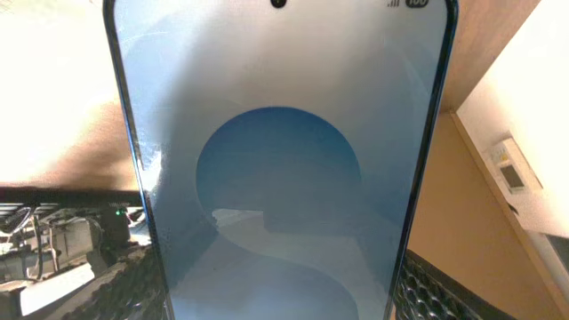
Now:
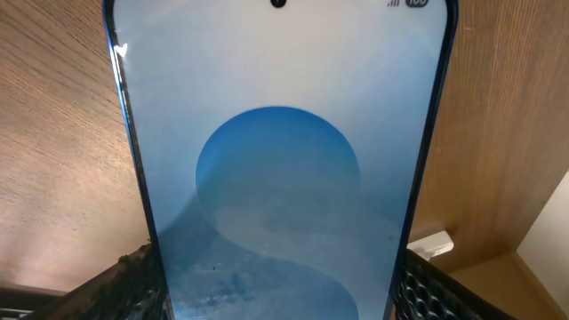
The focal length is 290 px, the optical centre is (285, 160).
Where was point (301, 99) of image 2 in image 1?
moved
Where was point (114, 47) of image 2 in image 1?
moved
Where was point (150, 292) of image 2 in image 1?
on the gripper
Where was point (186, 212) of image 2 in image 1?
moved
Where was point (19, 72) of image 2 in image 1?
out of view
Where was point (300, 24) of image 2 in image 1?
moved
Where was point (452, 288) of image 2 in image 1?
on the gripper
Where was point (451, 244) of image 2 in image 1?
hidden
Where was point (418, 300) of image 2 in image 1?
on the gripper
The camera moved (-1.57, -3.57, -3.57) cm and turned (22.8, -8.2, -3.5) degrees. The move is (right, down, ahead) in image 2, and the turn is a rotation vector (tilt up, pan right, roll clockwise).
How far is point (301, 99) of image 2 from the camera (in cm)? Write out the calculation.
Match in image 1: it moved, so can't triangulate
Estimated depth ≈ 7.4 cm
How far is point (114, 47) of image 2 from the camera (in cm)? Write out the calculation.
Match in image 1: it moved, so can't triangulate
Estimated depth ≈ 6.6 cm
